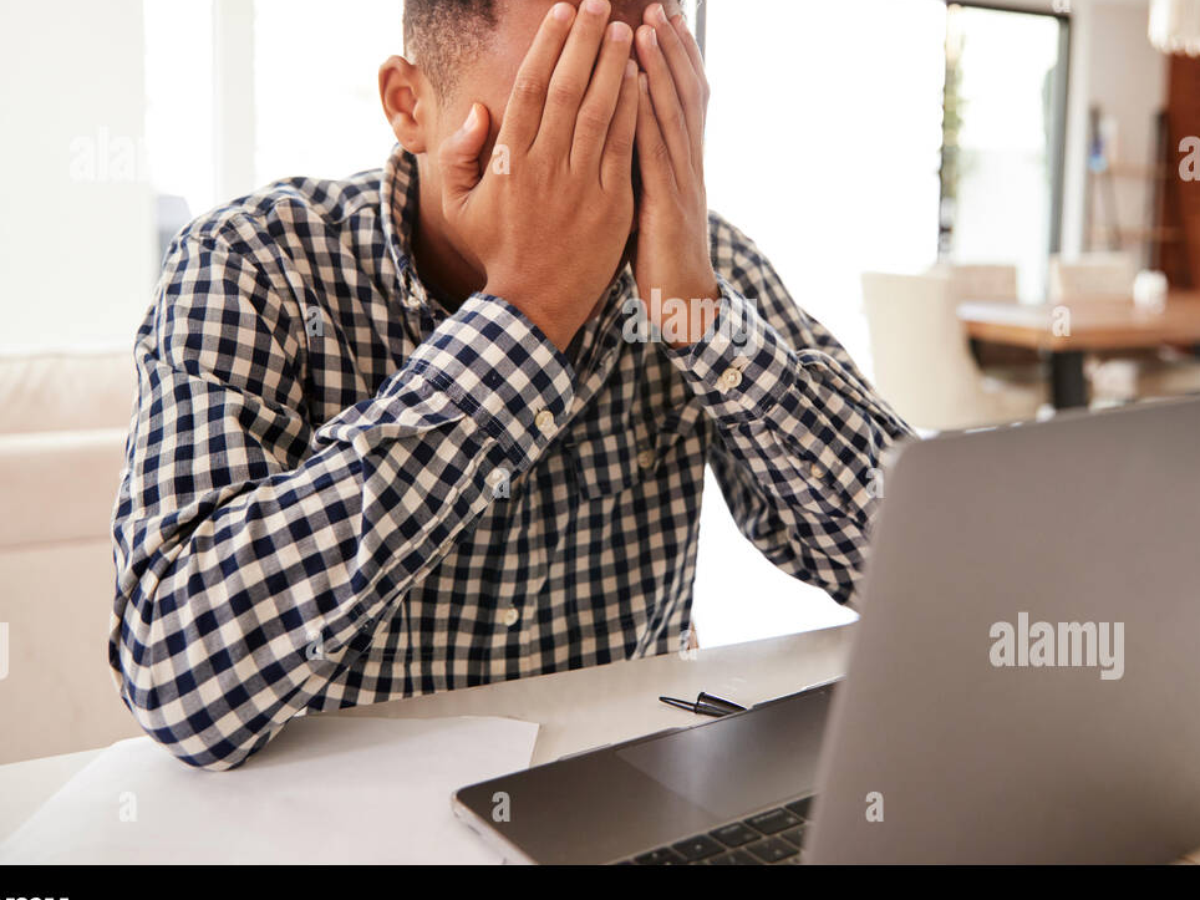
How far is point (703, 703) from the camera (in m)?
0.788
